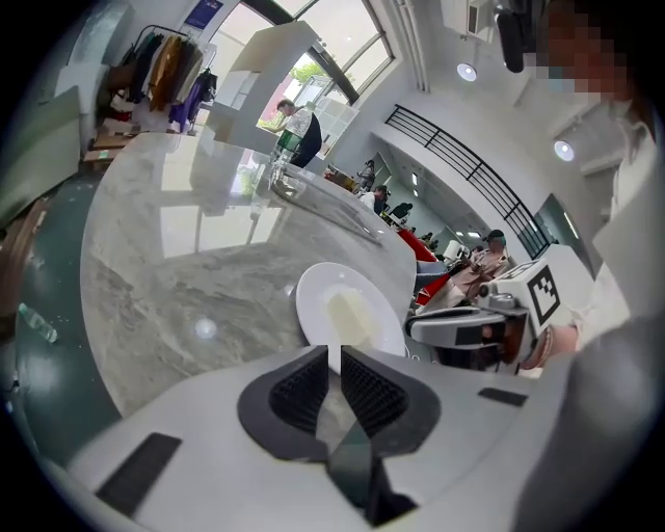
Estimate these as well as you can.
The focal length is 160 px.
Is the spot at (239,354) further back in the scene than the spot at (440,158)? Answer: no
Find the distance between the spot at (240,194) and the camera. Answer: 216 mm
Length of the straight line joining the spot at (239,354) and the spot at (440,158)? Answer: 5336 mm
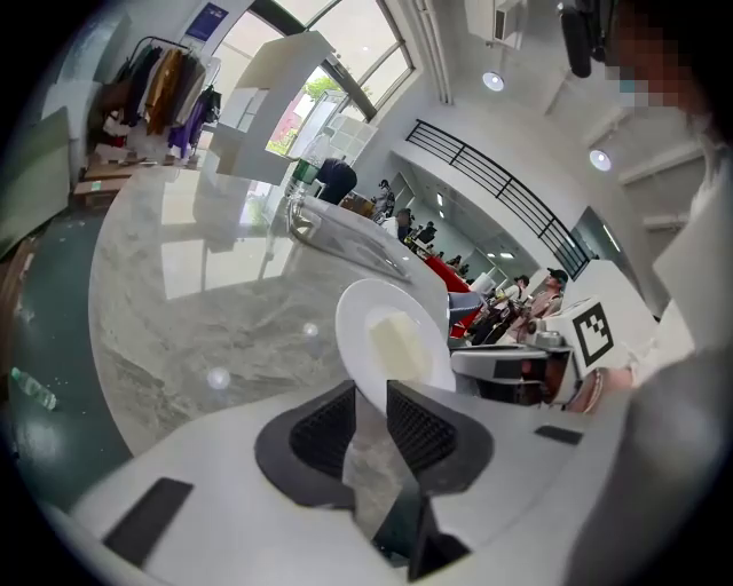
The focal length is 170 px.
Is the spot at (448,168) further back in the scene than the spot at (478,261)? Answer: no
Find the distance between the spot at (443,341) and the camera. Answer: 191 mm
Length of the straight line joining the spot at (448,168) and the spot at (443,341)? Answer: 5244 mm
